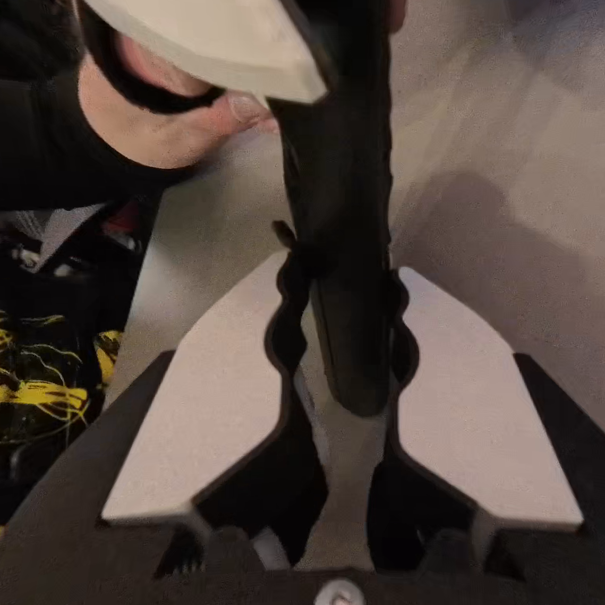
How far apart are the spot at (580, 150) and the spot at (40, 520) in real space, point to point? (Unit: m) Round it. about 0.20 metres
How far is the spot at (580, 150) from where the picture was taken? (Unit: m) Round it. about 0.16 metres
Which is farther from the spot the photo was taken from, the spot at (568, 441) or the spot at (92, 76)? the spot at (92, 76)
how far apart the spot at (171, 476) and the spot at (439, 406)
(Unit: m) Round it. about 0.05 metres
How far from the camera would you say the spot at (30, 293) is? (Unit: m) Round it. about 0.38 metres
